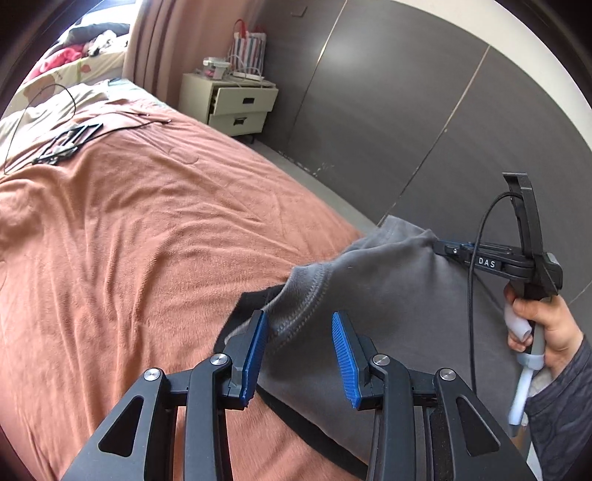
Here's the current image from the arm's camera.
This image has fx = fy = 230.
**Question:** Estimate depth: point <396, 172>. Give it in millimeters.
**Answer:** 988 mm

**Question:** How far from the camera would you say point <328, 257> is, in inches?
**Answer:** 11.8 in

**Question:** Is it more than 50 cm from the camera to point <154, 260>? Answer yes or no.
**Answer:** no

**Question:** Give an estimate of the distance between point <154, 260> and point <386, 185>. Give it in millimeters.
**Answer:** 1101 mm

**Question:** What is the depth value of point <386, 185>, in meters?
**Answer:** 1.053 m

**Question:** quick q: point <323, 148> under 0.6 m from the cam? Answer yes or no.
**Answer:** no

